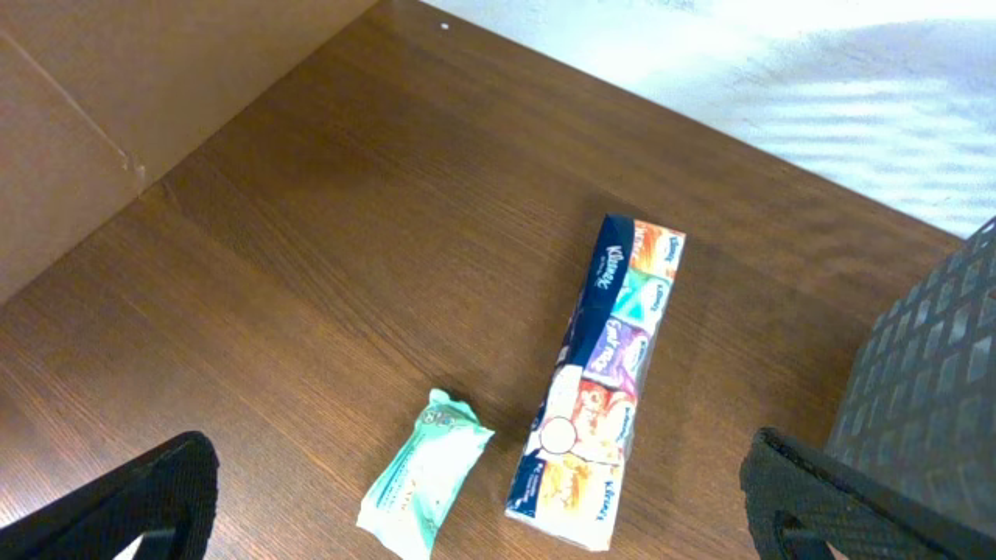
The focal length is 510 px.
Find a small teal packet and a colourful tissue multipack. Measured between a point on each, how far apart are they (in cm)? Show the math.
Small teal packet: pixel (410, 498), depth ~ 36.1 cm
Colourful tissue multipack: pixel (571, 464), depth ~ 35.6 cm
Offset across the image ~ 11.8 cm
Depth offset = 36.1 - 35.6 = 0.5 cm
Distance = sqrt(offset across the image**2 + depth offset**2) = sqrt(11.8**2 + 0.5**2) = 11.8 cm
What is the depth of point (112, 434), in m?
0.43
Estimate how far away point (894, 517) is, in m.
0.07
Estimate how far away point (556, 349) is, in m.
0.46
